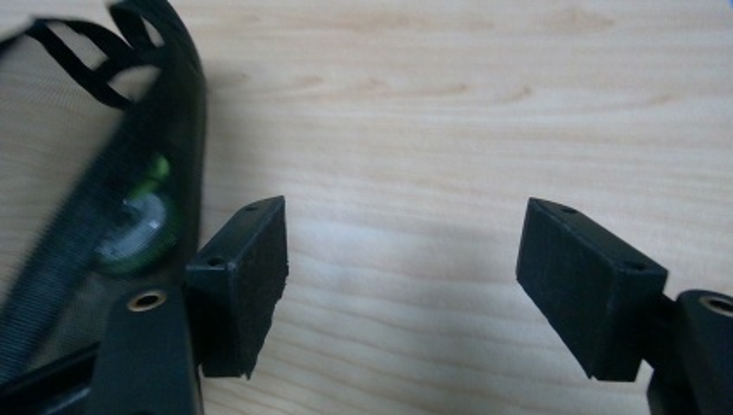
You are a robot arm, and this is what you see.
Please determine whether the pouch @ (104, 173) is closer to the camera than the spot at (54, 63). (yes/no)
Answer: yes
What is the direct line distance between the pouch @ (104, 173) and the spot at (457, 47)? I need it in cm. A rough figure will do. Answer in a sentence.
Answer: The direct distance between the pouch @ (104, 173) and the spot at (457, 47) works out to 20 cm.
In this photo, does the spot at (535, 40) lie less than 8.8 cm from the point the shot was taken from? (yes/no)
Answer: no
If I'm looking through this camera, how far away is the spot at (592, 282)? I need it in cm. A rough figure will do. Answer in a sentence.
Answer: The estimated depth of the spot at (592, 282) from the camera is 7 cm.
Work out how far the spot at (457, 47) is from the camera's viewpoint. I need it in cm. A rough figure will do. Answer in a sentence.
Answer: Relative to the camera, the spot at (457, 47) sits at a depth of 22 cm.
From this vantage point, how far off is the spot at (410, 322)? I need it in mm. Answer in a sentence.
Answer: Looking through the camera, the spot at (410, 322) is about 142 mm away.
